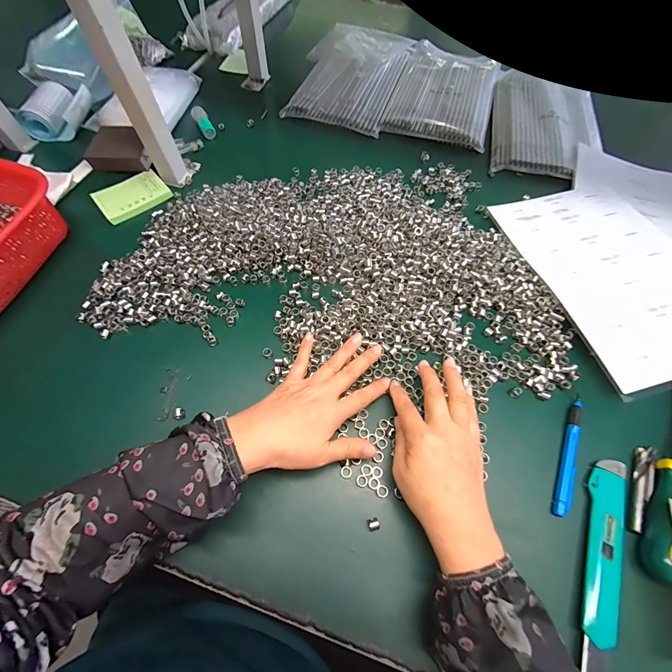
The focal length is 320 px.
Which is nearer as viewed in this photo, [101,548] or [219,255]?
[101,548]

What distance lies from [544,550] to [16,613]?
15.55 inches

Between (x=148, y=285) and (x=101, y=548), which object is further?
(x=148, y=285)

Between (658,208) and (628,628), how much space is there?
543mm

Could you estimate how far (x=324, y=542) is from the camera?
0.281 meters

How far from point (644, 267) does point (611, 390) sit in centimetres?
19.1

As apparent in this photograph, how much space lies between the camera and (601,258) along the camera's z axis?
0.419 m

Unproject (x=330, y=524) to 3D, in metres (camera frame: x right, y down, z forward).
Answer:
(-0.005, 0.170, 0.288)

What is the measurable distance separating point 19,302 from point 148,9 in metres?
1.547

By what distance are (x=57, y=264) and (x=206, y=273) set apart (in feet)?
0.697

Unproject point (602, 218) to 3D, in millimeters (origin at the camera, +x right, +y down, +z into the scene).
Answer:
(385, -170, 461)

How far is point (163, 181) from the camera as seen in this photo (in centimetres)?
50.6

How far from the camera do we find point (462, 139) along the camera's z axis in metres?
0.562

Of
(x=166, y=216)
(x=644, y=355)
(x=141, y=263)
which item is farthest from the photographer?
(x=166, y=216)

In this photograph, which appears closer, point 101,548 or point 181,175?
point 101,548

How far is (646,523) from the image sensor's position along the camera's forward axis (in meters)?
0.284

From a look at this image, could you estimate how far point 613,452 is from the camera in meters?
0.318

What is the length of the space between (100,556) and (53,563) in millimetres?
25

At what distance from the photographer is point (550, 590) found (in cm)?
27.8

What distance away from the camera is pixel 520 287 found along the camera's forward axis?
15.72 inches

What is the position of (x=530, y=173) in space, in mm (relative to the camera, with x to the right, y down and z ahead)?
(322, -270, 530)

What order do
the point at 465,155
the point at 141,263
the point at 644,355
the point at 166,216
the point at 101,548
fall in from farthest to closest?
1. the point at 465,155
2. the point at 166,216
3. the point at 141,263
4. the point at 644,355
5. the point at 101,548

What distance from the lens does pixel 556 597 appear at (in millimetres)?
272
